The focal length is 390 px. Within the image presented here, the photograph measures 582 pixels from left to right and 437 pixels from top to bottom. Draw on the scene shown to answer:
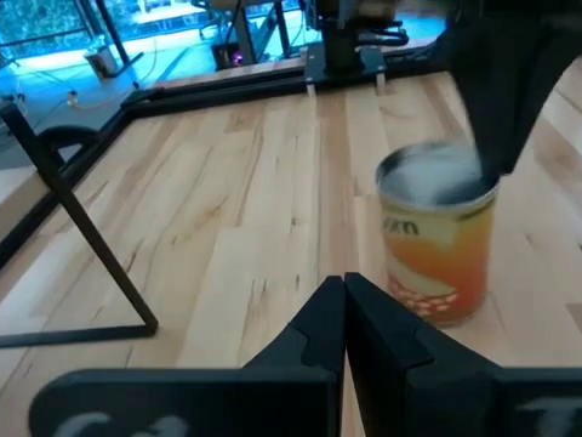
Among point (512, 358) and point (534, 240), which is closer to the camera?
point (512, 358)

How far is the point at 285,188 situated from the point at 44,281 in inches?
9.83

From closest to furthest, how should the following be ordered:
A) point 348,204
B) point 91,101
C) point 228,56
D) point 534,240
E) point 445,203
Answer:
point 445,203
point 534,240
point 348,204
point 228,56
point 91,101

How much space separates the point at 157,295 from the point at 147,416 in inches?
12.37

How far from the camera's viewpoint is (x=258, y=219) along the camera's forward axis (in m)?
0.39

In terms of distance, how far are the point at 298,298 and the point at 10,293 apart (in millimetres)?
278

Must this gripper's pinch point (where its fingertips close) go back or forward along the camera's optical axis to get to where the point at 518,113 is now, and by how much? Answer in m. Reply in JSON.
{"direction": "forward", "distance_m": 0.085}

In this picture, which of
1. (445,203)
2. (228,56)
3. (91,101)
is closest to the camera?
(445,203)

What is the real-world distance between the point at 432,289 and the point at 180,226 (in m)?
0.26

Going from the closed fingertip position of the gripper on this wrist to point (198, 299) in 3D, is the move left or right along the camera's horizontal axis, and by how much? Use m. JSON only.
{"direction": "left", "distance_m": 0.088}

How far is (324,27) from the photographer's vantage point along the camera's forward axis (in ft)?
1.85

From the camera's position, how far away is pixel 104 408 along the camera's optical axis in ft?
0.12

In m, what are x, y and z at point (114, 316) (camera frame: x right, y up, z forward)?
(-0.143, -0.079, 0.322)

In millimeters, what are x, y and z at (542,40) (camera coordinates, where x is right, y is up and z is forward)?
(121, 85, 183)

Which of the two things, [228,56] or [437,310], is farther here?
[228,56]

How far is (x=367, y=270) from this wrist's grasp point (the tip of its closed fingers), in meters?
0.20

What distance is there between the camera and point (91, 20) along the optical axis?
12.340 feet

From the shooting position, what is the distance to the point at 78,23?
379.3 centimetres

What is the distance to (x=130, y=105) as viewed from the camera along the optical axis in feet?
2.23

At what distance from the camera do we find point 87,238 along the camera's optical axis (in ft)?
0.79

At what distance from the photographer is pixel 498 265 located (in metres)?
0.28

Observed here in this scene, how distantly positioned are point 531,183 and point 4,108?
39.1 cm

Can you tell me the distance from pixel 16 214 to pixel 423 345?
20.3cm

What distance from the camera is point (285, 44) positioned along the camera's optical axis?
2.70 m

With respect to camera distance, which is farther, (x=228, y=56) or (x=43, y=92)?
(x=43, y=92)

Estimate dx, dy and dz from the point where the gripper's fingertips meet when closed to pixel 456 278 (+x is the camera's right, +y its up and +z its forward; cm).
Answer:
(8.4, -1.5, 11.9)

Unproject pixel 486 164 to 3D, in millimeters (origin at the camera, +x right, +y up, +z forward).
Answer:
(105, 29, 206)
